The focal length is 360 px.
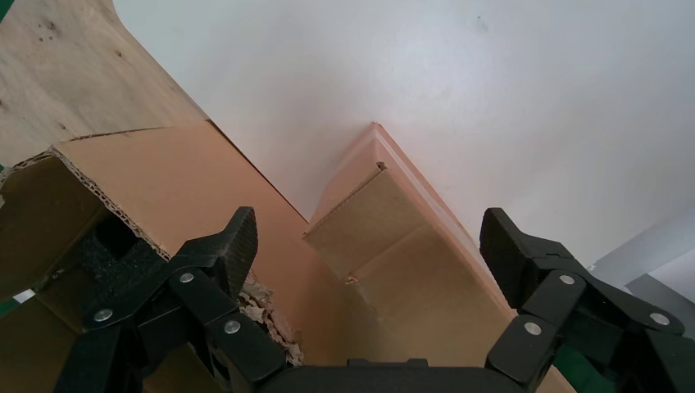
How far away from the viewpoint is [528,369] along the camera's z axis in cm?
7.3

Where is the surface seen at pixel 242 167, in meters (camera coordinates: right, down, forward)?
(-0.116, -0.037, 0.389)

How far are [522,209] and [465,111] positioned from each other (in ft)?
0.439

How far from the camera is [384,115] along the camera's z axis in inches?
15.29

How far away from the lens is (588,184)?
0.396 meters

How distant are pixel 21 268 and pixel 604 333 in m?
0.486

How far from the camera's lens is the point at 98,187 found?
207 mm

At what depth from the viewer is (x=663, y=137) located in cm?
37.4

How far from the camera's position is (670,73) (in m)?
0.355

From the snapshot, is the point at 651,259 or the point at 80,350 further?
the point at 651,259

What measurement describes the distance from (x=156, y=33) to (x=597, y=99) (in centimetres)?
46.1

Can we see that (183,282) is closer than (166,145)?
Yes

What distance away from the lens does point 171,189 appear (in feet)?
0.857

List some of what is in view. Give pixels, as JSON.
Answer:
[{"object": "small box", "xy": [410, 263]}]

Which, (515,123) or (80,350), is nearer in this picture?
(80,350)

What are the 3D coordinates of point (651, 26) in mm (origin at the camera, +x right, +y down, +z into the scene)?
(293, -169, 343)

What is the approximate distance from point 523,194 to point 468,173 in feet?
0.225

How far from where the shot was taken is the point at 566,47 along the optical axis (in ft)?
1.159
